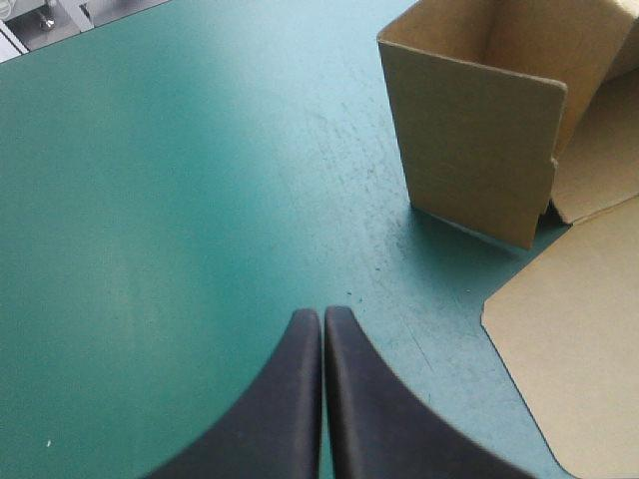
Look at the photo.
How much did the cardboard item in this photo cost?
Can't tell from the photo
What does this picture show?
An open brown cardboard box or similar cardboard structure sits at the right of a smooth green surface, with a dark pointed gripper reaching in from the bottom edge.
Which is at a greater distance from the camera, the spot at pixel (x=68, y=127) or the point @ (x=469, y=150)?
The spot at pixel (x=68, y=127).
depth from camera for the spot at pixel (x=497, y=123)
0.280 meters.
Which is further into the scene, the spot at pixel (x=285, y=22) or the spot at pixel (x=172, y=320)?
The spot at pixel (x=285, y=22).
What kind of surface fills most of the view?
A smooth, green surface
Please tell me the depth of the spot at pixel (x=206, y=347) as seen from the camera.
0.387 meters.
